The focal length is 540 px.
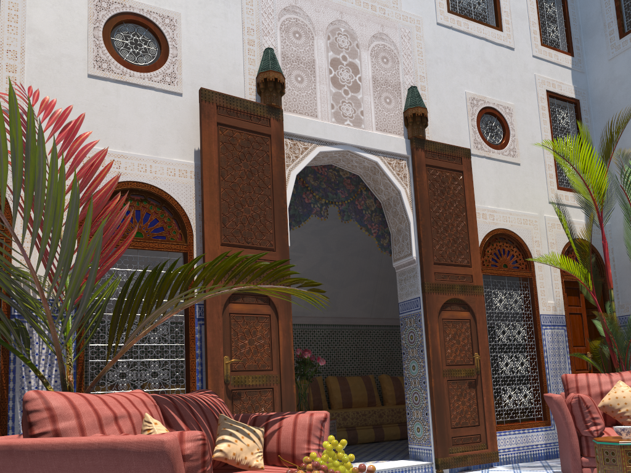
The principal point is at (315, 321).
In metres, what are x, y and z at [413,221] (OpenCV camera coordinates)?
(0.74, -0.76, 4.08)

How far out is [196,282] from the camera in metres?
2.40

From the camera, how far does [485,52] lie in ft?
15.5

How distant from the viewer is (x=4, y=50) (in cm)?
294

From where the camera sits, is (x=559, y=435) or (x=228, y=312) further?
(x=559, y=435)

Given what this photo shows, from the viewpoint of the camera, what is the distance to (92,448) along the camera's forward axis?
1.32 metres

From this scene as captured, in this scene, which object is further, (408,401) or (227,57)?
(408,401)

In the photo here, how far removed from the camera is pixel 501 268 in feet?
14.6

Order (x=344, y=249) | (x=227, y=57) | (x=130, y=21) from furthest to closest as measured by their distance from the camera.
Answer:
1. (x=344, y=249)
2. (x=227, y=57)
3. (x=130, y=21)

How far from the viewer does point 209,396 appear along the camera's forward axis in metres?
2.40

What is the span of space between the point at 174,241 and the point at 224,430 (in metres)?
1.46

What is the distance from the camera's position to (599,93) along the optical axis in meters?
5.24

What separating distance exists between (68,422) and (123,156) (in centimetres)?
207

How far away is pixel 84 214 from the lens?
2.19m

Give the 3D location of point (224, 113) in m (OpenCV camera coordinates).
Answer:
(-0.57, -1.31, 3.39)

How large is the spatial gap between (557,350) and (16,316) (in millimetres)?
4055

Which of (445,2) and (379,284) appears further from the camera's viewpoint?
(379,284)

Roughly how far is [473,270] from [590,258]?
816 millimetres

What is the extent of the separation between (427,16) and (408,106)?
3.13 feet

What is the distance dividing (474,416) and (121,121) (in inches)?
123

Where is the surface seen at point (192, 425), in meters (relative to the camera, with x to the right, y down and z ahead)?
(-0.49, 0.41, 2.13)

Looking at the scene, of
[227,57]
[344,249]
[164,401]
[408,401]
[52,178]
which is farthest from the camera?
[344,249]

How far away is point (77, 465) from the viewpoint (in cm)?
135
